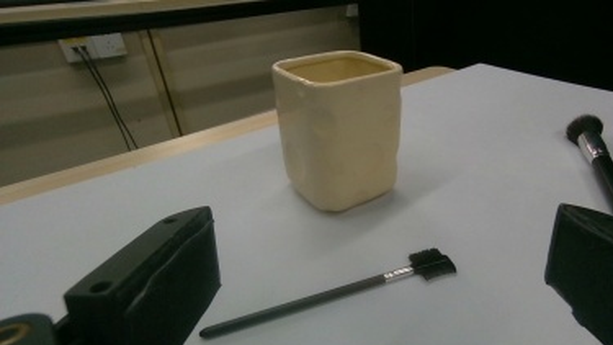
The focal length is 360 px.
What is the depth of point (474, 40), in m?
1.21
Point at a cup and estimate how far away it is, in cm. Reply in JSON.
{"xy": [337, 97], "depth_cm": 23.3}
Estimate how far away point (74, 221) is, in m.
0.29
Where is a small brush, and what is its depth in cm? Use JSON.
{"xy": [432, 265], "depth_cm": 23.9}
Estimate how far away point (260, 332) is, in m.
0.20
